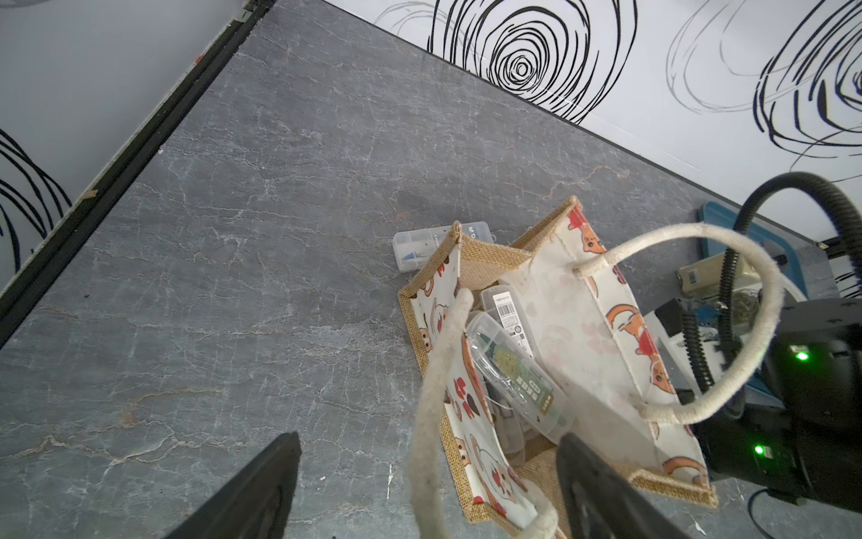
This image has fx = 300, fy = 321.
(1) For this image, determine the depth of the canvas bag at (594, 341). No need to be exact.
Solution: Looks like 27 cm.
(2) Compute the lateral displacement of the canvas bag from the center of the fingertips. No need to be exact.
Solution: Around 15 cm right.
